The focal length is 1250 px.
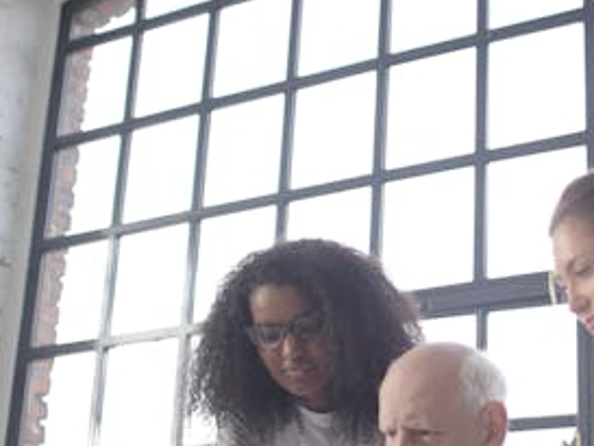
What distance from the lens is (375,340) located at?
2.59m

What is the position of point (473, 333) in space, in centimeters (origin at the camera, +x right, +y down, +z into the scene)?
(49, 31, 345)

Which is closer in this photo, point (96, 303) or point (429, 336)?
point (429, 336)

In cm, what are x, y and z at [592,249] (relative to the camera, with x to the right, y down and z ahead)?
(44, 4, 183)

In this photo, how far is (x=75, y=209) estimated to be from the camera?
466cm

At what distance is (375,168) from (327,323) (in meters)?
1.31

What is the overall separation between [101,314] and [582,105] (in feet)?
6.00

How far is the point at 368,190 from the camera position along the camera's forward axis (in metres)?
3.85

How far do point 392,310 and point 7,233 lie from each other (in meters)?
2.35

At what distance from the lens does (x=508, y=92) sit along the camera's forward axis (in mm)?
3649

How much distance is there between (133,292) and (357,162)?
0.95 metres

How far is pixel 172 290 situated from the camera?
4215 mm

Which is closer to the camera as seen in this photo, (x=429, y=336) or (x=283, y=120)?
(x=429, y=336)

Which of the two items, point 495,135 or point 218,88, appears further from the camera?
point 218,88

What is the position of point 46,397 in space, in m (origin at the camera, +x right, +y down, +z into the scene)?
(-0.86, 0.61, 4.47)

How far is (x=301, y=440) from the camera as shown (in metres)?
2.63

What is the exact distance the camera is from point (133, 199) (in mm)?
4476

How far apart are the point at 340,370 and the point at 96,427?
1870 mm

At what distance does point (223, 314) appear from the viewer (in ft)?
8.99

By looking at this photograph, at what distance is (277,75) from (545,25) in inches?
40.2

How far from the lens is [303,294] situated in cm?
260
